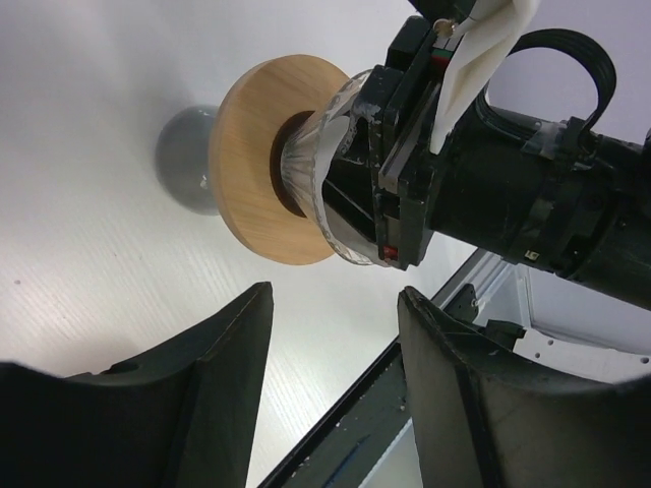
**Question:** Report the depth value at the surface at x=102, y=108.
A. 27.8 cm
B. 42.9 cm
**Answer:** A

**Question:** quick q: the surface at x=501, y=133 farther from cam than the surface at x=145, y=88?
A. Yes
B. No
**Answer:** B

**Question:** Is the surface at x=473, y=226 further back in the scene than the surface at x=581, y=420?
A. No
B. Yes
**Answer:** B

**Question:** What's the camera's distance to the surface at x=622, y=366?
A. 18.5 cm
B. 40.6 cm
**Answer:** B

**Question:** Tell me how far it is between the surface at x=622, y=366 and the surface at x=473, y=226.
A. 37.5 cm
B. 79.9 cm
**Answer:** A

**Question:** What's the camera depth reading for the surface at x=129, y=254?
A. 10.3 cm
B. 17.7 cm
C. 5.9 cm
D. 30.5 cm
**Answer:** D

**Question:** Tell me the distance between the surface at x=581, y=420 and the surface at x=129, y=254.
A. 55.6 cm
B. 18.4 cm
C. 32.0 cm
D. 10.6 cm
**Answer:** C

